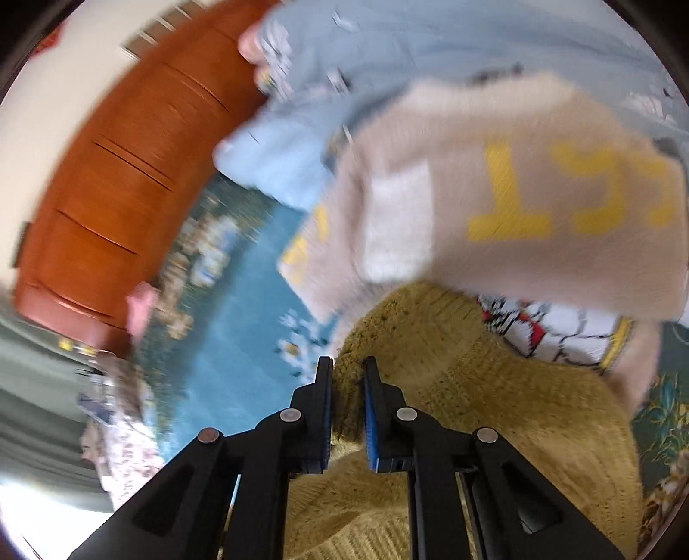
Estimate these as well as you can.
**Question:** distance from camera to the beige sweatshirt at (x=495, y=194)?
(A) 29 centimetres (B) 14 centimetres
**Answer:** B

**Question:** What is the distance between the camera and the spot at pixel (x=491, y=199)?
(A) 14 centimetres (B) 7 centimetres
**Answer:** A

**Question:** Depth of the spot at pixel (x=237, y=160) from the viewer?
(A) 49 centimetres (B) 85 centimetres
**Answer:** A

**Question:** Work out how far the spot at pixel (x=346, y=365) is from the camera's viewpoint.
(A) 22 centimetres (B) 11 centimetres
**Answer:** B

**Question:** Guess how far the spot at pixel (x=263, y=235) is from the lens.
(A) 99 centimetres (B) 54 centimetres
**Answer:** B

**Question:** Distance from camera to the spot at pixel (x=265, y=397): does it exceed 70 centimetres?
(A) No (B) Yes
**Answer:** A

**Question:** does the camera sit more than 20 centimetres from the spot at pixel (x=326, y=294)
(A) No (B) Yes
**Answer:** B

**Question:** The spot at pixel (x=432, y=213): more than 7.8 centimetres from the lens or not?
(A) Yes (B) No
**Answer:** A

